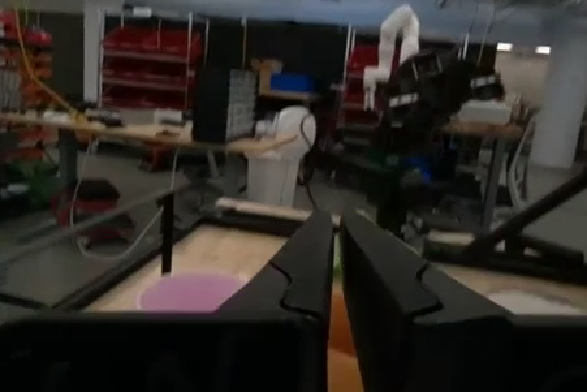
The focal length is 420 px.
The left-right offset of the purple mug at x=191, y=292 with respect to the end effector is 10.1 centimetres to the left.
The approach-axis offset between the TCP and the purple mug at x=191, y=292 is 18.3 centimetres.
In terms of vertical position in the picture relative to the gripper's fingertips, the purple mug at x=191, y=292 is further down.
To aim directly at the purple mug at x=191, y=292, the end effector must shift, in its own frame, down.
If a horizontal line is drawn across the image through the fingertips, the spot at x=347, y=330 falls below it.
